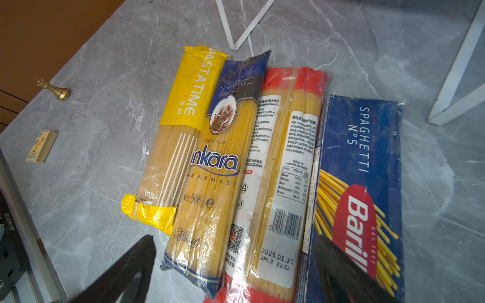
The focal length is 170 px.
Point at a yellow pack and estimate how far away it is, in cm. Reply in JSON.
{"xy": [150, 206], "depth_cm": 19.7}
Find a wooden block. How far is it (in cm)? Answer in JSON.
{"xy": [46, 138], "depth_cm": 33.1}
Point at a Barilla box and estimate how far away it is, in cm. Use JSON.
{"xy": [354, 199], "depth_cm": 14.7}
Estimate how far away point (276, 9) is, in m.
0.312
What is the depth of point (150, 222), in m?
0.193
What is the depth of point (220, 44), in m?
0.318
